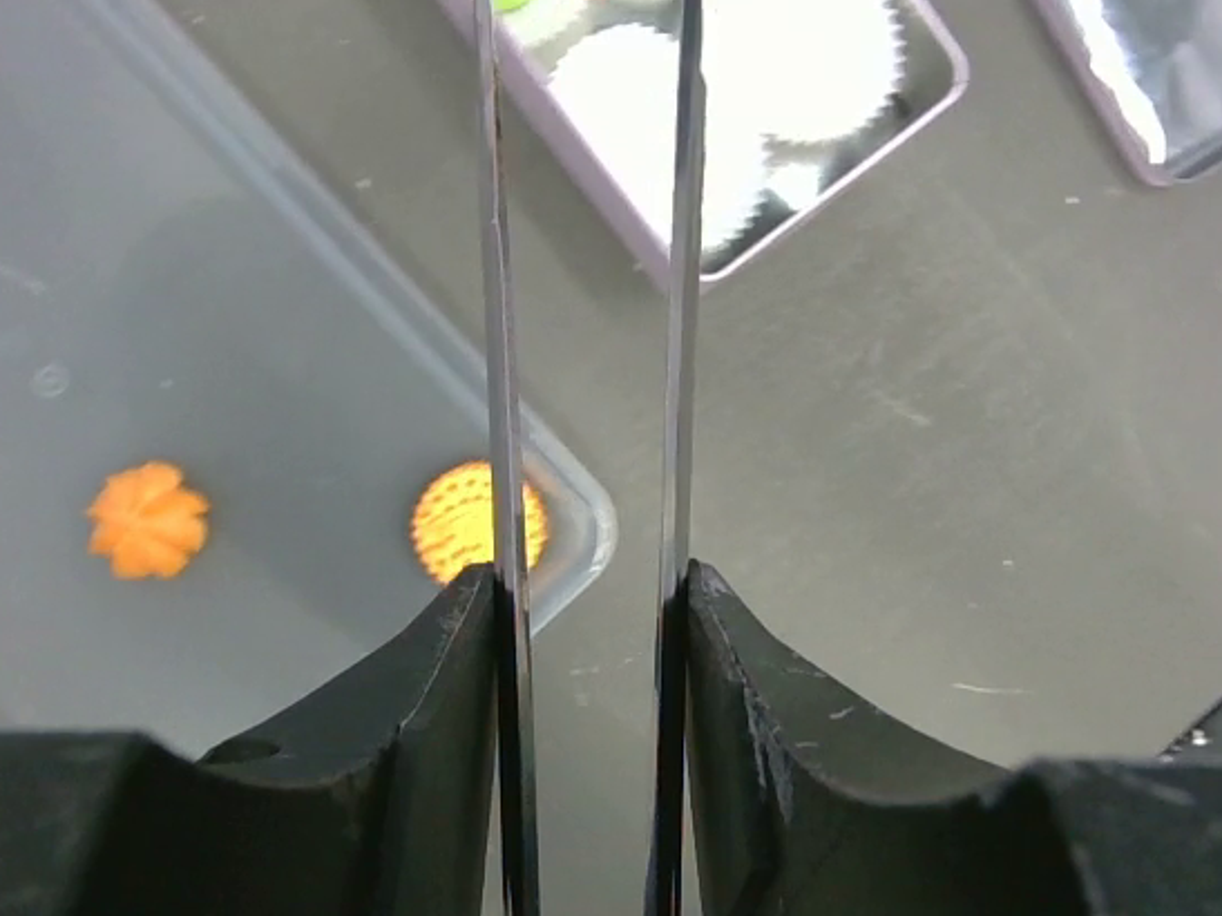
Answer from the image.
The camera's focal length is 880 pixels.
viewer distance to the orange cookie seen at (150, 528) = 31.2 centimeters.
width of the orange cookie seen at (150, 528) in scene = 4.0 centimeters.
